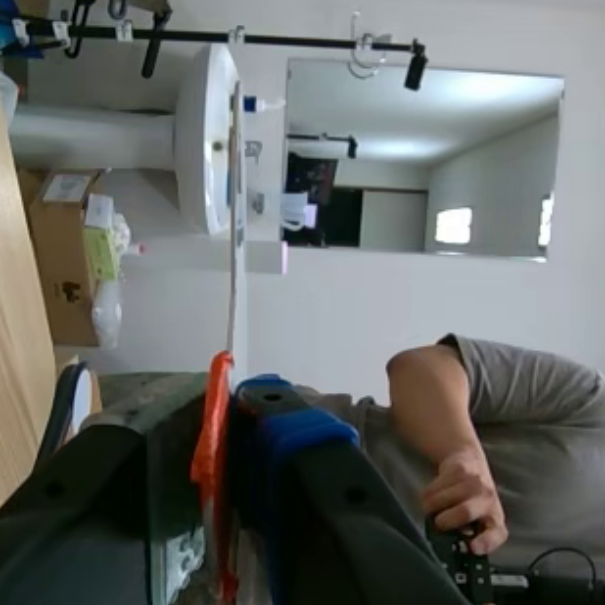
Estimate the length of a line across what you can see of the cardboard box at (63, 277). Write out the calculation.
Real span ≈ 46.9 cm
Edge pixels: (63, 171), (63, 343)
Span in pixels = 343 - 171 = 172 px
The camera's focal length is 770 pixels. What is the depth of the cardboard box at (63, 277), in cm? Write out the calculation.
Distance = focal length × real span / span in pixels = 770 × 46.9 / 172 = 210.0 cm
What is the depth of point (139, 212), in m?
2.19
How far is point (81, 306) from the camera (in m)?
2.09
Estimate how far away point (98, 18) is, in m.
1.88
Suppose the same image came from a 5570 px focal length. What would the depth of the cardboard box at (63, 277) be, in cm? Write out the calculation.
Distance = focal length × real span / span in pixels = 5570 × 46.9 / 172 = 1518.8 cm
